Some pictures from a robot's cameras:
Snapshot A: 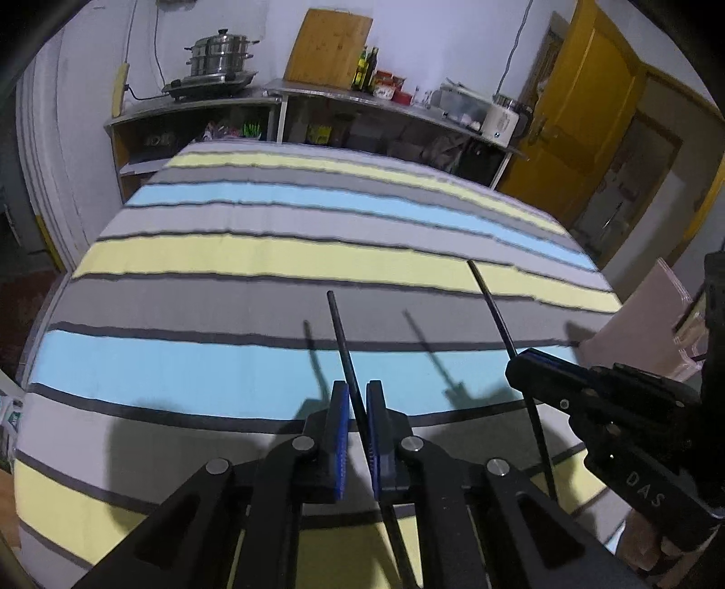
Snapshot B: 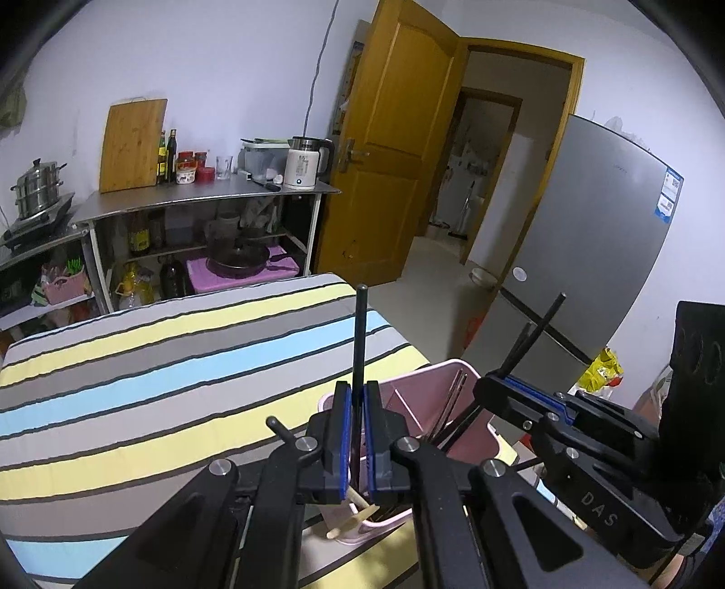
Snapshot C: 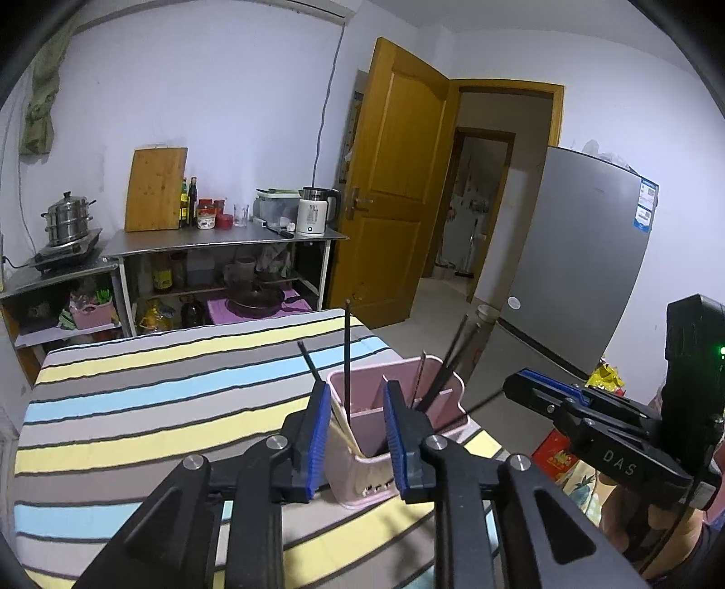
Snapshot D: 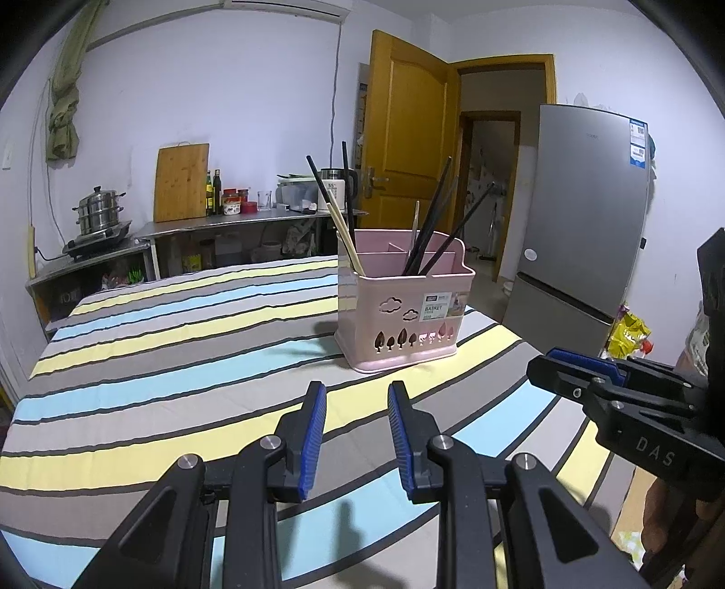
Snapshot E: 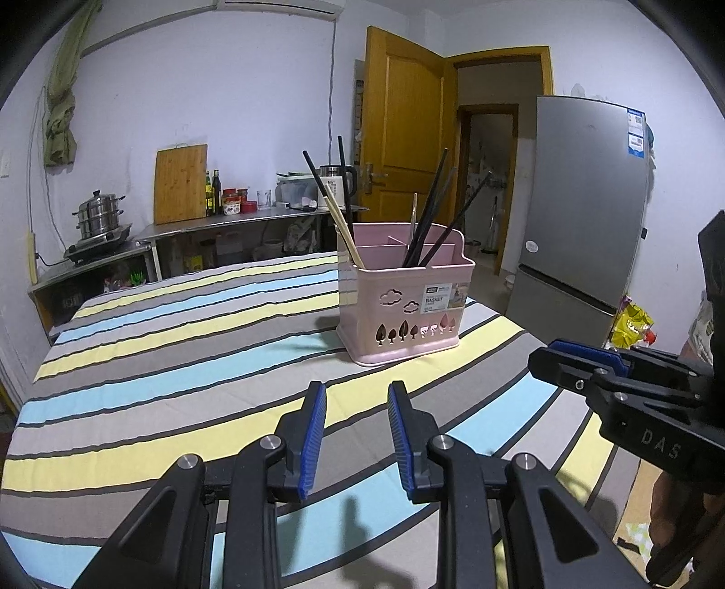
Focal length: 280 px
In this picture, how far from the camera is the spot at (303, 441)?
around 7.9 centimetres
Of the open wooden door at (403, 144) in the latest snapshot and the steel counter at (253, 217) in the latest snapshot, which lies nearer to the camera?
the steel counter
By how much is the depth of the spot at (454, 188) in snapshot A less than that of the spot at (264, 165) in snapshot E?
105.6 centimetres
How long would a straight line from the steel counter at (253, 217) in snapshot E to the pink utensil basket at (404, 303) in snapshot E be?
around 114.8 centimetres
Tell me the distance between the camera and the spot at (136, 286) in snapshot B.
around 105.8 centimetres
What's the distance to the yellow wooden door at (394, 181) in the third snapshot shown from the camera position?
around 155.4 centimetres
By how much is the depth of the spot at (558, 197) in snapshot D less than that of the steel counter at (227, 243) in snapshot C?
25.0 centimetres
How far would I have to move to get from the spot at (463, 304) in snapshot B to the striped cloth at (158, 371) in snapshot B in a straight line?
around 218.4 centimetres
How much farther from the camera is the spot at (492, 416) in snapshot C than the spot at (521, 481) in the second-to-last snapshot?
111.8 centimetres
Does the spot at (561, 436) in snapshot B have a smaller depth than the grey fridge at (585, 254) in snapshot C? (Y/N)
Y
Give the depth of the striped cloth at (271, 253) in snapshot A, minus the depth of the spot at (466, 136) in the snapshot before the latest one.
-255.8 centimetres
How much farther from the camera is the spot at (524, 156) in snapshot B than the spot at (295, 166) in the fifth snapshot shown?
44.8 centimetres
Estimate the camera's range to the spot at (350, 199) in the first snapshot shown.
around 28.7 centimetres
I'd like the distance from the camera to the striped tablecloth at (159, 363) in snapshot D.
around 27.8 centimetres
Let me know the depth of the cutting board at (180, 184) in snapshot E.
around 118.0 centimetres
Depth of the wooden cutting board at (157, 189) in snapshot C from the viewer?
around 102.7 centimetres
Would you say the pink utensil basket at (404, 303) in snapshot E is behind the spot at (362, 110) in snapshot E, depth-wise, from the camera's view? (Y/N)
N
